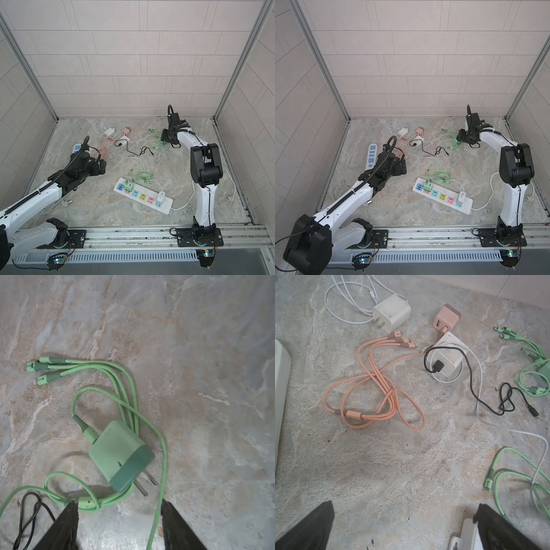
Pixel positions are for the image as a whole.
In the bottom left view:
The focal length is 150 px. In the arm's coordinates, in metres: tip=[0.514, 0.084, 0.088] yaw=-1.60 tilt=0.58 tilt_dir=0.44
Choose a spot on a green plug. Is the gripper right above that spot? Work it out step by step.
Green plug: at (119, 451)
Spot straight below the gripper: (129, 489)
Offset right in the image ≈ -0.008 m
Offset up in the image ≈ 0.030 m
Image right, in the arm's axes = (cos(yaw), sin(yaw)) = (cos(-1.60), sin(-1.60)) = (-0.029, -1.000)
Image up, in the arm's axes = (-sin(yaw), cos(yaw)) = (1.000, -0.029)
Move = offset right · image right + offset up · image up = -0.008 · (-0.029, -1.000) + 0.030 · (1.000, -0.029) = (0.030, 0.007) m
New position = tip + move = (0.514, 0.084) + (0.030, 0.007) = (0.544, 0.091) m
Distance to move = √(0.030² + 0.007²) = 0.031 m
Lined up (within 0.02 m)? 0.031 ≥ 0.02, so no
